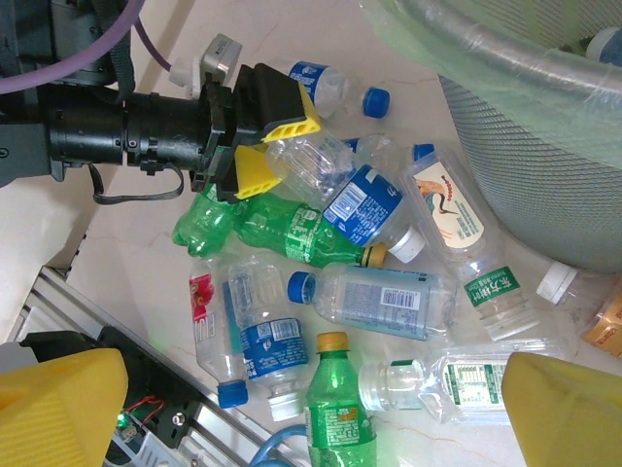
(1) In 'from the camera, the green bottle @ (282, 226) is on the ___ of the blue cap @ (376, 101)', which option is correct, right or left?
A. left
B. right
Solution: A
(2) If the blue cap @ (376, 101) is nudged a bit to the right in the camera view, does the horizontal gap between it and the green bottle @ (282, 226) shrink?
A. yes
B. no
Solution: B
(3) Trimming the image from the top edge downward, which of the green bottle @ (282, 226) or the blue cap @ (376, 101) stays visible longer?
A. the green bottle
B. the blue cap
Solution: A
